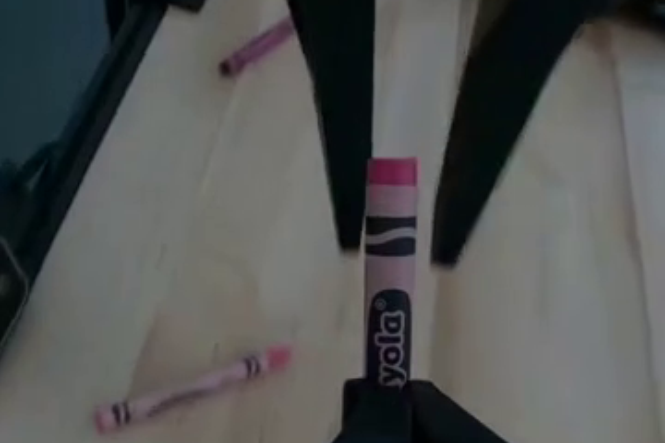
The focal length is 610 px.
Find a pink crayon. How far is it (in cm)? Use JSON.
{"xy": [115, 416], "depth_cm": 25.7}
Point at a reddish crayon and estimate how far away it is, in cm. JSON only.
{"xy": [390, 215], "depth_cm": 9.9}
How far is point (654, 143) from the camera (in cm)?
45.5
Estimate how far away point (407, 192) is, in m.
0.10
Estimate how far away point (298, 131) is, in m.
0.37
